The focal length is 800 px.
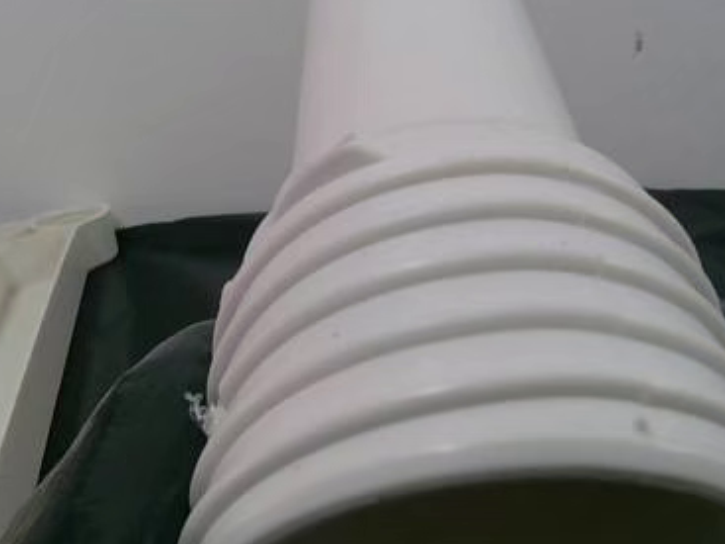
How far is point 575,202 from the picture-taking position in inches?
2.38

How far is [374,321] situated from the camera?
5.6 centimetres

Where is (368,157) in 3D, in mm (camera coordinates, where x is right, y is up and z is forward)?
(1, 10, 66)

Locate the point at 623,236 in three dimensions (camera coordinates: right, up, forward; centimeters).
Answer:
(2.0, 0.3, 6.2)

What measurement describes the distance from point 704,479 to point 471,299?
0.020 meters

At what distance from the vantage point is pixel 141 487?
6.1 cm

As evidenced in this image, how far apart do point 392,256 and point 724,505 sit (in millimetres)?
30

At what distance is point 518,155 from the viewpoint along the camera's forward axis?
0.205ft

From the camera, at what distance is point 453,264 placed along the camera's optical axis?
0.057 m

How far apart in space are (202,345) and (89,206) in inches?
21.07

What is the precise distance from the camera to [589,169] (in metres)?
0.063

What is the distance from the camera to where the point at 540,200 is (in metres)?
0.060

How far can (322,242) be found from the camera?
2.44 inches

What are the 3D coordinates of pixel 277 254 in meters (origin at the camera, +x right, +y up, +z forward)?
(-0.007, 0.002, 0.066)

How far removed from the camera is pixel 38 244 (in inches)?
22.57

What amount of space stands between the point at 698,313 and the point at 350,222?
2.8 centimetres
